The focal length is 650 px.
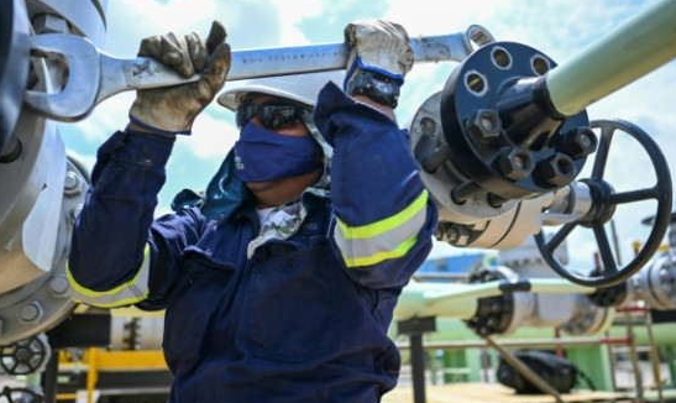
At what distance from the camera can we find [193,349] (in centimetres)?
132

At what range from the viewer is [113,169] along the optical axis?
1.26 meters

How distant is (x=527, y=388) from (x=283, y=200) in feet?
24.3

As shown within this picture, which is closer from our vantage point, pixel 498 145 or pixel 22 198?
pixel 22 198

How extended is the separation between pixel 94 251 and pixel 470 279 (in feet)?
14.9

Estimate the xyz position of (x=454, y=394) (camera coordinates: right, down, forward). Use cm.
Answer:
(126, 211, 720)

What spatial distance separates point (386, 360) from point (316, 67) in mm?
631

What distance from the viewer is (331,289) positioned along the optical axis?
1318 millimetres

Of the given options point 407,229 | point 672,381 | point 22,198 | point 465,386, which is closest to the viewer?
point 22,198

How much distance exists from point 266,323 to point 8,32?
77 centimetres

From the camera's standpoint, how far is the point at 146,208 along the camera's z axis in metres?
1.28

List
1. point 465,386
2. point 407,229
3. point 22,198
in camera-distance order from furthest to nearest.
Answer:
point 465,386
point 407,229
point 22,198

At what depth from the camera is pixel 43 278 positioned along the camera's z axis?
2.02m

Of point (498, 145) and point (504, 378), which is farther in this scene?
point (504, 378)

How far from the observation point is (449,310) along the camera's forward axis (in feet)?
14.9

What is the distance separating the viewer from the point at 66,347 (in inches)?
112

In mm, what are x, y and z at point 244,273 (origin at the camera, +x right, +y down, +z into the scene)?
(-205, 157, 1402)

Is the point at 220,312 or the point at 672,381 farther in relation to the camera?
the point at 672,381

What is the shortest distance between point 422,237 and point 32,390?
242 cm

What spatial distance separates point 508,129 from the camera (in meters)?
1.29

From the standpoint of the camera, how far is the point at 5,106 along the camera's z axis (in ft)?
2.25

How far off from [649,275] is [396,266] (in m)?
3.94

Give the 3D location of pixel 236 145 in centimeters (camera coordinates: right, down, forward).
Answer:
(-25, -14, 155)
